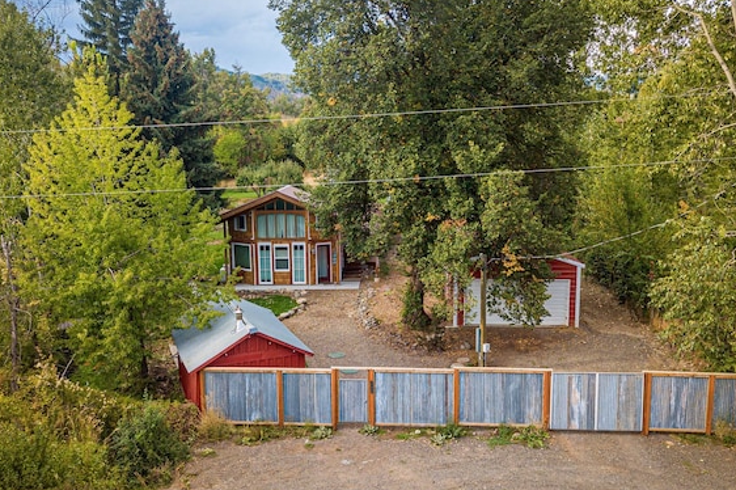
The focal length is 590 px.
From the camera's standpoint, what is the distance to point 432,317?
20.0 meters

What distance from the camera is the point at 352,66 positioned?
641 inches

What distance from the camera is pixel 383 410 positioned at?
12180 millimetres

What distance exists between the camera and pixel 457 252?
15437 mm

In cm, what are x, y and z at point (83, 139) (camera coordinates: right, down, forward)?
(-684, -253, 1412)

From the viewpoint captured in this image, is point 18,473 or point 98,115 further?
point 98,115

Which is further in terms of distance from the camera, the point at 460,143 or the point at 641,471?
the point at 460,143

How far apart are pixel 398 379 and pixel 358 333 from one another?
806 cm

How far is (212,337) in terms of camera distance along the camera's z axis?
14.4 metres

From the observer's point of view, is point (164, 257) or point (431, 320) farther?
point (431, 320)

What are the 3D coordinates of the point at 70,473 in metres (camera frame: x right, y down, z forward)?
(-4.87, 3.74, 9.60)

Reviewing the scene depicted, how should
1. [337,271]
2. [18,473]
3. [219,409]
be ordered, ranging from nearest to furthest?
[18,473] < [219,409] < [337,271]

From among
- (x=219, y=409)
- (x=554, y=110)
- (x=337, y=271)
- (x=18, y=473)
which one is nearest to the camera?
(x=18, y=473)

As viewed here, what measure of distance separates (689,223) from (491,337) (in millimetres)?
7473

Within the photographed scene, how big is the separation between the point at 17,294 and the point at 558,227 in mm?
15317

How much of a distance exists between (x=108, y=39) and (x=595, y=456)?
38478 mm

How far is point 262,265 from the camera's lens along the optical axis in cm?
2667

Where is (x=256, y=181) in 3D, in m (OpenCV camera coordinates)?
(-8.61, -4.88, 45.17)

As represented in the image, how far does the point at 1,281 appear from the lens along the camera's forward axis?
1340 cm

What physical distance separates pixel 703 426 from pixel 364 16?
1308 centimetres

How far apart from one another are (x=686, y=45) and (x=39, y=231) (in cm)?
1574

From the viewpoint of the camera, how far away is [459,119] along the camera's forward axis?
647 inches

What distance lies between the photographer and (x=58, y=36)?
2369 centimetres
